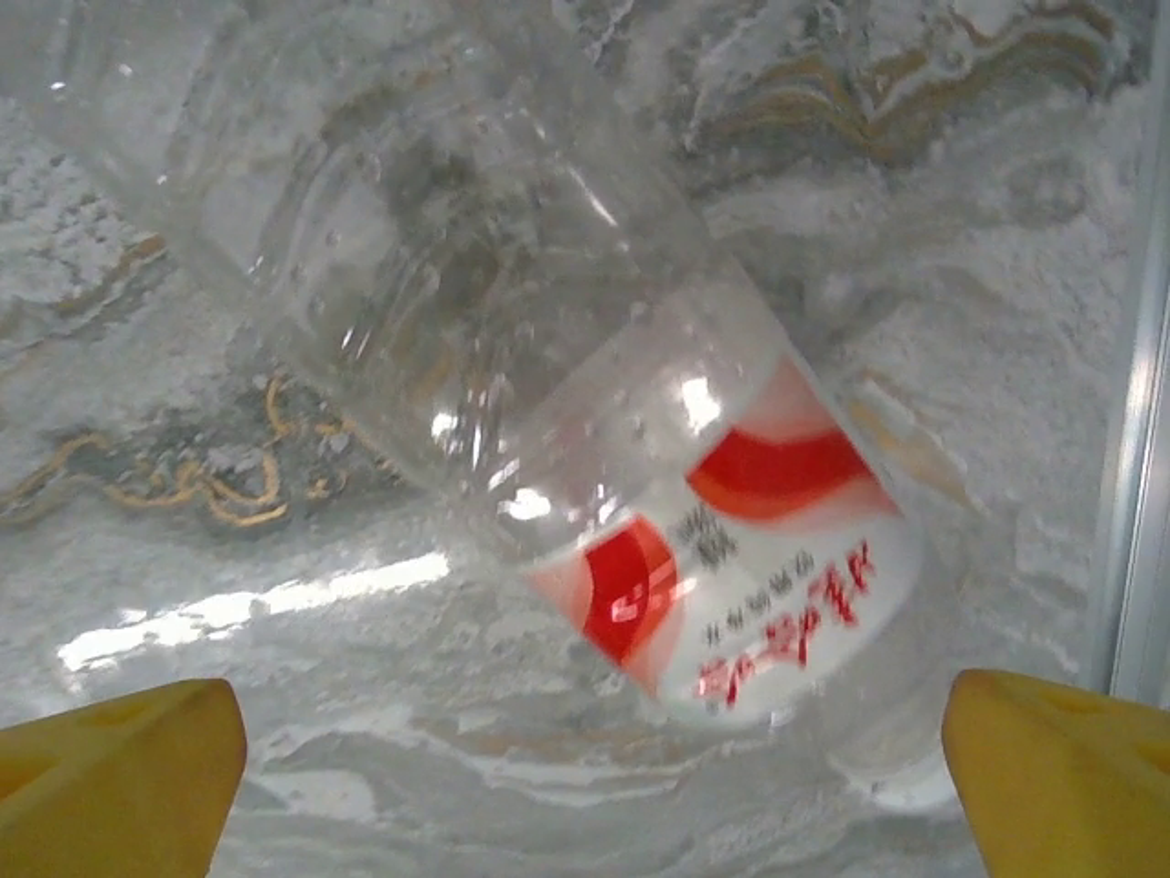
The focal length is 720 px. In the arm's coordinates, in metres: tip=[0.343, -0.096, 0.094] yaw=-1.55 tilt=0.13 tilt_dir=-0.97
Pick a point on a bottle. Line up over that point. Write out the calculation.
Bottle: pixel (421, 187)
Spot straight below the gripper: (580, 626)
Error right in the picture ≈ -0.024 m
Error up in the picture ≈ 0.064 m
Picture right, in the arm's axes = (cos(yaw), sin(yaw)) = (cos(-1.55), sin(-1.55)) = (0.021, -1.000)
Picture up, in the arm's axes = (-sin(yaw), cos(yaw)) = (1.000, 0.021)
Move = error right × picture right + error up × picture up = -0.024 × (0.021, -1.000) + 0.064 × (1.000, 0.021) = (0.063, 0.025) m
Goal = tip + move = (0.343, -0.096) + (0.063, 0.025) = (0.406, -0.071) m
Length of the move = √(0.063² + 0.025²) = 0.068 m
Lined up before the move (within 0.02 m)? 0.068 ≥ 0.02, so no
